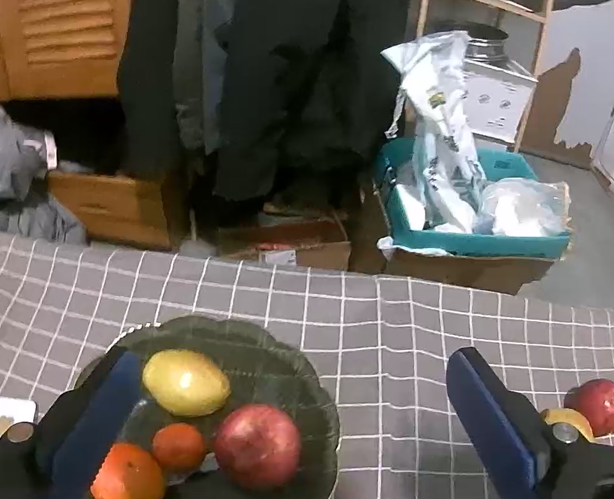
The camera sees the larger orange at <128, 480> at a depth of 0.24 m.
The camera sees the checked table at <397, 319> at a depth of 0.42 m.
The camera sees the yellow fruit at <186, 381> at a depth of 0.32 m.
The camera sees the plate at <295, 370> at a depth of 0.35 m.
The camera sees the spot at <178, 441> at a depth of 0.29 m.
